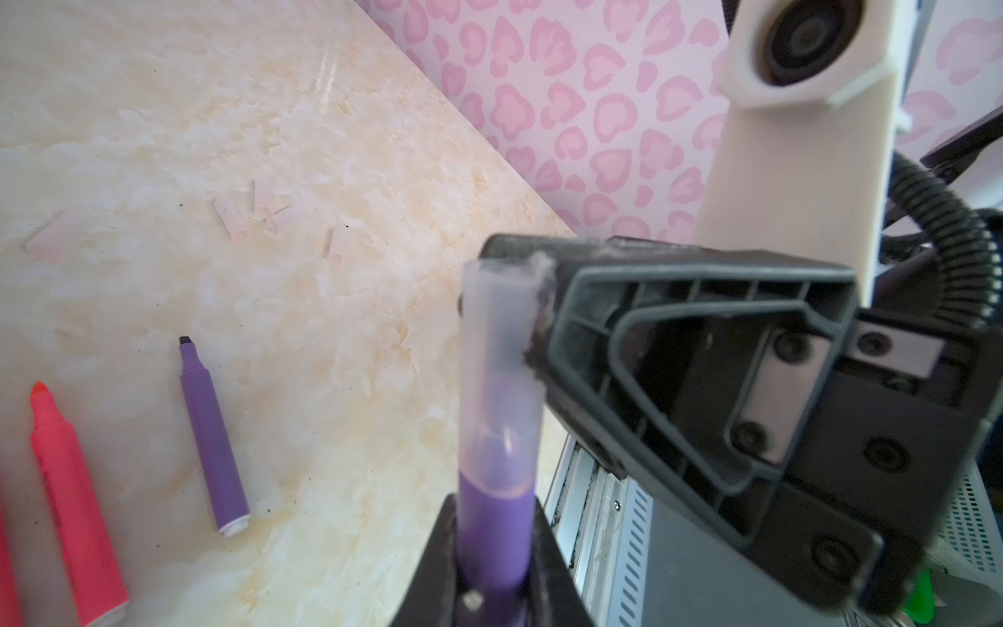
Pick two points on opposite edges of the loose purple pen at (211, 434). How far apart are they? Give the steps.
Real size: about 12.4 cm
Edge pixels: (187, 336), (236, 533)
Size in pixels = sqrt((236 - 187)^2 + (533 - 336)^2) = 203 px
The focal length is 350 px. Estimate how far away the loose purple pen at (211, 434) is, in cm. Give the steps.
Depth = focal length * real size / size in pixels = 350 * 12.4 / 203 = 21.4 cm
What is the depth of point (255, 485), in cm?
22.6
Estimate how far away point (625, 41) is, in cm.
54.2
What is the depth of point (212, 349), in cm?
25.0
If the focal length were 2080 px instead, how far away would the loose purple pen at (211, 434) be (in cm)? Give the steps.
Depth = focal length * real size / size in pixels = 2080 * 12.4 / 203 = 127.1 cm
